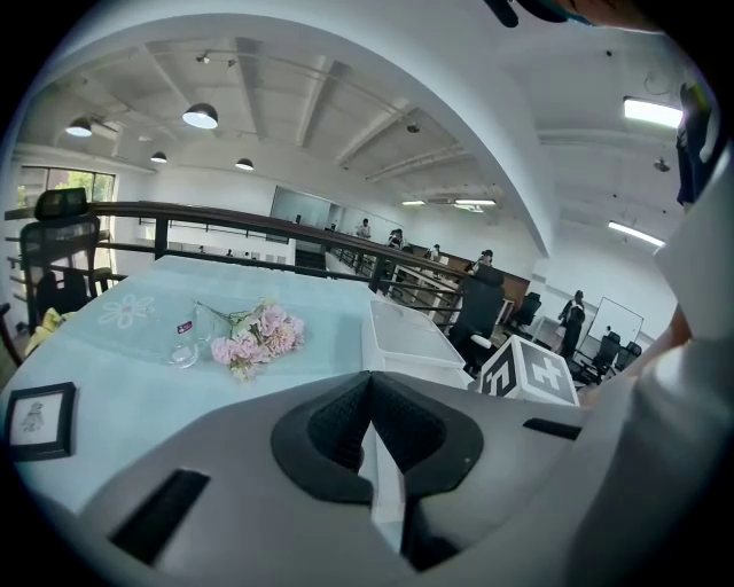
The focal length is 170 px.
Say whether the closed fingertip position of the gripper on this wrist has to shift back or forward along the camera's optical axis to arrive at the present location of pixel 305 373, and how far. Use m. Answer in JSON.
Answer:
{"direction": "forward", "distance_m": 0.185}

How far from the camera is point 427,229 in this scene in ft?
19.20

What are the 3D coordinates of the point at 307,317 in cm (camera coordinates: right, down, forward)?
(-17.1, 7.9, 48.2)

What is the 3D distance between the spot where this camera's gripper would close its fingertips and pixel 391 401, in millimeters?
29

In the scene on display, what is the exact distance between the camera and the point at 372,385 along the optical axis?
0.10 metres

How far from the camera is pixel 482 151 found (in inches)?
46.14

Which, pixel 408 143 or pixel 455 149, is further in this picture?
pixel 408 143

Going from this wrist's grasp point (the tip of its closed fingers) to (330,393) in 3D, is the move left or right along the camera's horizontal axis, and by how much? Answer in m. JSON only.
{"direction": "left", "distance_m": 0.025}

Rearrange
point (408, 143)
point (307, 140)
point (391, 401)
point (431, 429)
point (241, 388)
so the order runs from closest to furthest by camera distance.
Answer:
point (431, 429) < point (391, 401) < point (241, 388) < point (408, 143) < point (307, 140)

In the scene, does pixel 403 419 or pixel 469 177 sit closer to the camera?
pixel 403 419

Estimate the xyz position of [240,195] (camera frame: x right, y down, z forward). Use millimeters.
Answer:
(-3932, -2937, 4259)

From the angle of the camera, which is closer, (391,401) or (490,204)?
(391,401)

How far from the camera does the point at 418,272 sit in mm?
3153

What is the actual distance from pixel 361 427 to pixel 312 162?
646.1cm

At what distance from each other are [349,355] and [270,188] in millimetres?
6218

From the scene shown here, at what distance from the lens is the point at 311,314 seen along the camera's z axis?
1.635 feet

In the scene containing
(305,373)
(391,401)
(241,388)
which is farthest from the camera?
(305,373)

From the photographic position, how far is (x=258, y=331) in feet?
0.87

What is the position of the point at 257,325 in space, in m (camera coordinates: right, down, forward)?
(-0.187, 0.060, 0.264)

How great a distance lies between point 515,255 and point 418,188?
384.1cm

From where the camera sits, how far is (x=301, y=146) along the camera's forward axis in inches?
165.71

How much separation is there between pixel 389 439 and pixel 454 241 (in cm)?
606.7

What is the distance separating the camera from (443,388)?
7.7cm

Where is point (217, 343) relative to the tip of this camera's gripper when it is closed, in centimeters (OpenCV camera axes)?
(-24.9, 3.3, 11.0)

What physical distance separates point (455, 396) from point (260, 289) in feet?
2.04

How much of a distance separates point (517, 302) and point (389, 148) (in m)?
5.31

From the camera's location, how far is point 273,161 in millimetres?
4165
